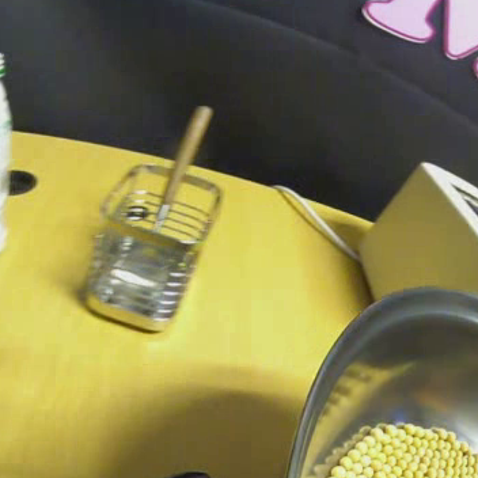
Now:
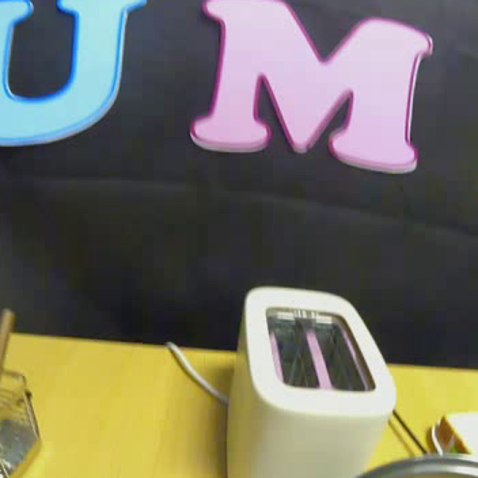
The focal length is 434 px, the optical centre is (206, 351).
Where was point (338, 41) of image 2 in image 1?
out of view
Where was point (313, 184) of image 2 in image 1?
[446, 86]
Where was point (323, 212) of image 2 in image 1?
[446, 113]
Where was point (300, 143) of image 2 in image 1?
[453, 52]
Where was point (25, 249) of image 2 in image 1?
[137, 60]
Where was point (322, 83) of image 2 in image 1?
out of view
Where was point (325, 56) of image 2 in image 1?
out of view
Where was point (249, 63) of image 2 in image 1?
out of view
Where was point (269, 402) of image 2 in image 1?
out of view
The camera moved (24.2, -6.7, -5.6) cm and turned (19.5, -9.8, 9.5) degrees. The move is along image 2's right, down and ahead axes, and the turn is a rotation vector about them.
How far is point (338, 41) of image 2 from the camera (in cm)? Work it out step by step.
Match in image 1: out of view, so can't triangulate
Depth ≈ 48.2 cm
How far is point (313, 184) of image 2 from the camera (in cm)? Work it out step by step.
Match in image 1: (446, 86)
Lens distortion: too large to triangulate
Depth ≈ 62.7 cm
